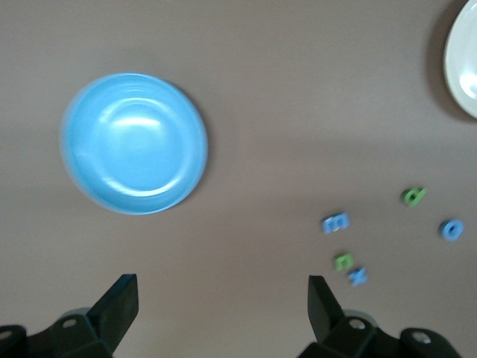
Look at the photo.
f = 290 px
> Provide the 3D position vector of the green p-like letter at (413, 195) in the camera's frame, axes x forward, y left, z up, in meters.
[0.458, -0.275, -0.022]
